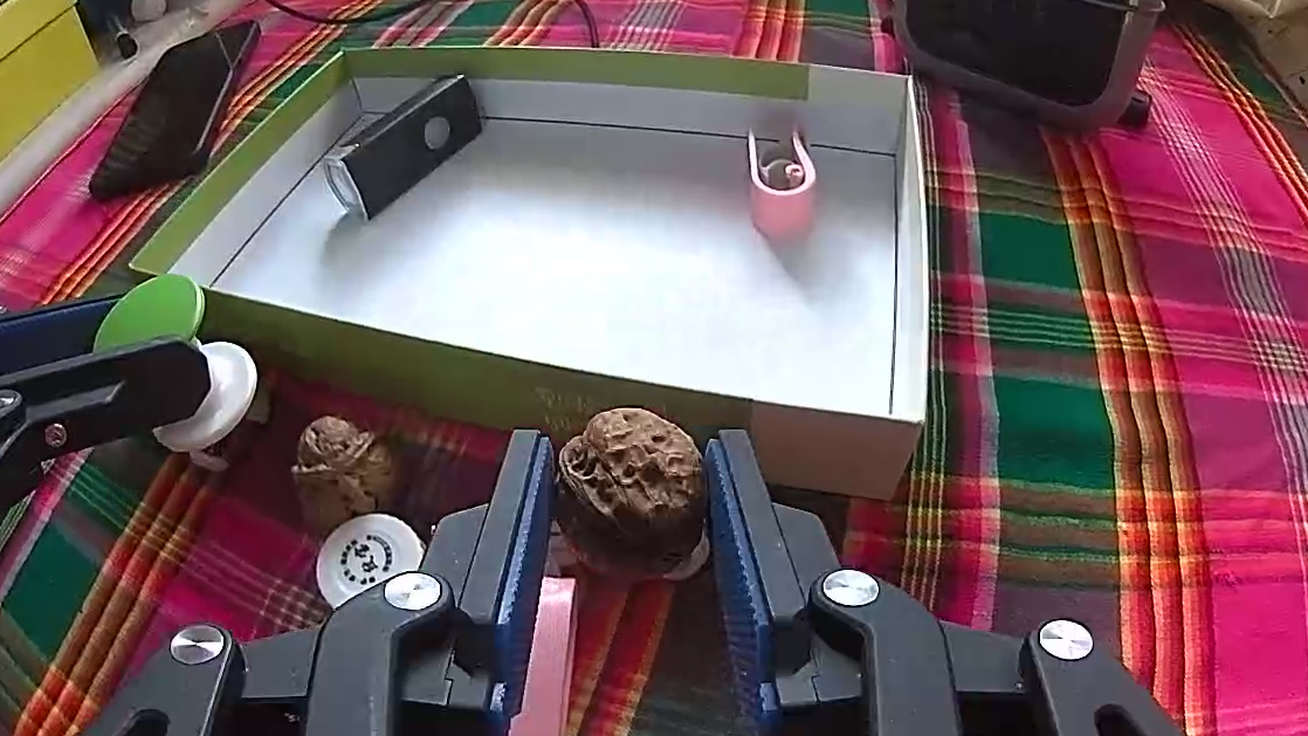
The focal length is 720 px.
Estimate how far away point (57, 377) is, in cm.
10.9
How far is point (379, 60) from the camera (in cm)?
29.4
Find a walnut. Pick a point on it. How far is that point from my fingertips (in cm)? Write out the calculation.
Where the fingertips would meet: pixel (627, 470), depth ≈ 12.9 cm
Walnut: pixel (628, 509), depth ≈ 10.8 cm
Ahead = object depth - fingertip depth = 10.8 - 12.9 = -2.1 cm
Right of the fingertips ≈ 0.0 cm
Down from the fingertips ≈ 0.0 cm
Total distance = √(ahead² + right² + down²) = √((-2.1)² + 0.0² + 0.0²) = 2.1 cm
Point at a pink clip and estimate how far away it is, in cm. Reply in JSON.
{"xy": [778, 181], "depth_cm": 23.9}
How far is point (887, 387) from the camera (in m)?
0.19
